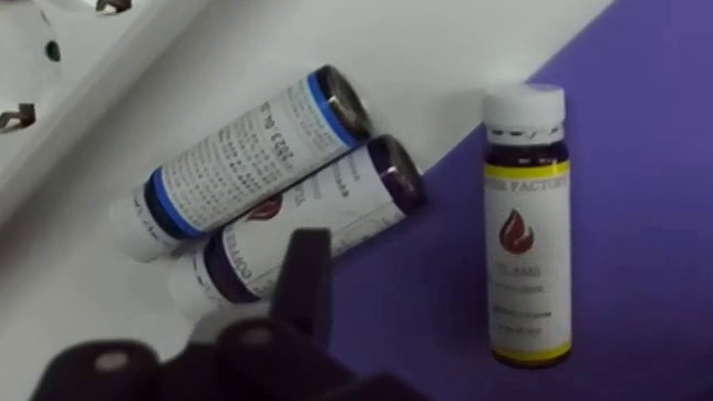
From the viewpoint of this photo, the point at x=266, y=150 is 22.1 cm away.
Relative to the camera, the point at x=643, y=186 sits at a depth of 23.4 cm.
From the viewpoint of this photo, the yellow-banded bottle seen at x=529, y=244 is 21.7 cm away.
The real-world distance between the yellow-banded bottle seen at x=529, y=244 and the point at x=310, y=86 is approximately 7.3 cm.
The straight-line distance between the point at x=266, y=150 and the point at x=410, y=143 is 4.5 cm.
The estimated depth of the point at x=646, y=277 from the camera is 24.1 cm.
